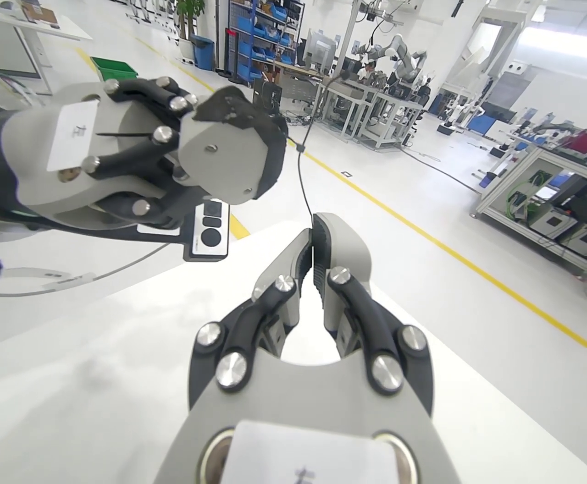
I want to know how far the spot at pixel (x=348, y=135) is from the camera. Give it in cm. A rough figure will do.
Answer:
about 374 cm
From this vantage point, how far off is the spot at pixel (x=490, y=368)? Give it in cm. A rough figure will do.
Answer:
about 117 cm
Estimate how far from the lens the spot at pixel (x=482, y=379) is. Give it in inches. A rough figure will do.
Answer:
about 15 in
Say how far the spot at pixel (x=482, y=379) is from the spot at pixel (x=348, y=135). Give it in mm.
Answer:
about 3897 mm
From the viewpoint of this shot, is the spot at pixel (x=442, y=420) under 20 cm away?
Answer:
no
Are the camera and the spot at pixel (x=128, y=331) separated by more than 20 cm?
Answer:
yes
